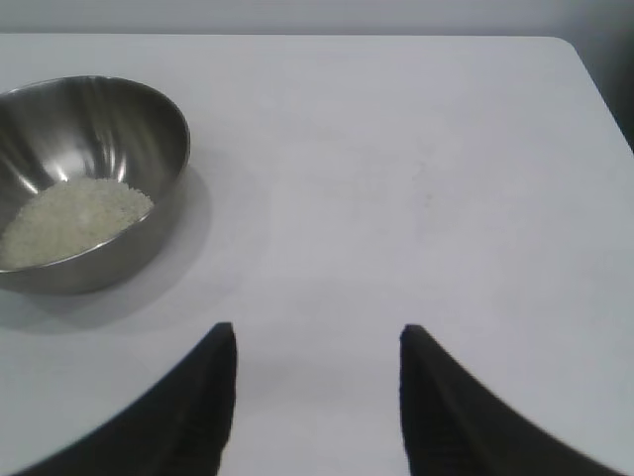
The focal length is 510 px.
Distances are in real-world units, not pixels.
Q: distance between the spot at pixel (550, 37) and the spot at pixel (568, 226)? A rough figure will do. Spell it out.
three hundred eight millimetres
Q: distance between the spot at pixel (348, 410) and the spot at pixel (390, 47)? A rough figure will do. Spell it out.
four hundred forty-four millimetres
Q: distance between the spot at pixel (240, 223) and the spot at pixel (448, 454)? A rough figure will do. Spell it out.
three hundred sixty millimetres
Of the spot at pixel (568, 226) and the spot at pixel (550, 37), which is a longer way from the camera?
the spot at pixel (550, 37)
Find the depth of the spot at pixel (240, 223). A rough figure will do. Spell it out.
four hundred thirty-three millimetres
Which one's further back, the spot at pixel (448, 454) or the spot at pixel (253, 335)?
the spot at pixel (253, 335)
